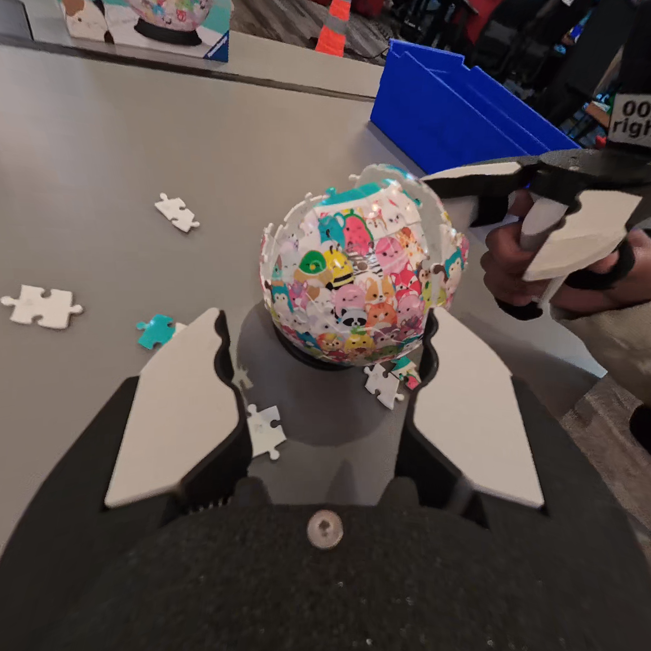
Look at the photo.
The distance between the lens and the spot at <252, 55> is 0.486 m.
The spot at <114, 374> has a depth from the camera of 0.182 m.
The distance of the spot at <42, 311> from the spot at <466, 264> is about 0.405 m.
